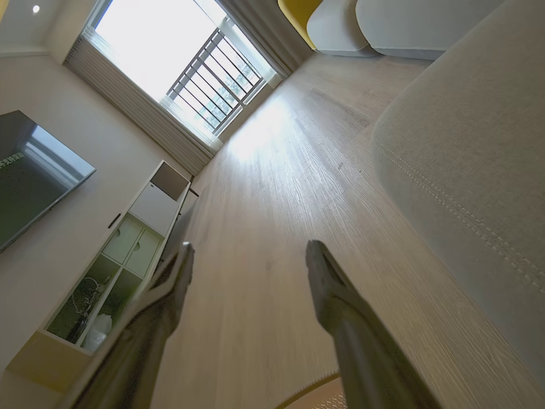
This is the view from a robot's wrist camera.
Need the closer of the spot at [228, 86] and the spot at [205, 205] to the camera.
[1] the spot at [205, 205]
[2] the spot at [228, 86]
[1] the spot at [205, 205]

Need the closer of the spot at [192, 200] and the spot at [219, 279] to the camera.
[1] the spot at [219, 279]
[2] the spot at [192, 200]
[1] the spot at [219, 279]

Need the closer of the spot at [424, 190] and the spot at [78, 132] to the camera.
[1] the spot at [78, 132]
[2] the spot at [424, 190]
[2] the spot at [424, 190]

How distant is the spot at [228, 86] from the spot at [424, 190]?
[1] 5.60 m
[2] 1.42 m
[3] 3.55 m
[4] 2.25 m
[3] 3.55 m

Estimate the camera's range to the spot at [219, 68].
[1] 3.38 m
[2] 1.55 m
[1] 3.38 m

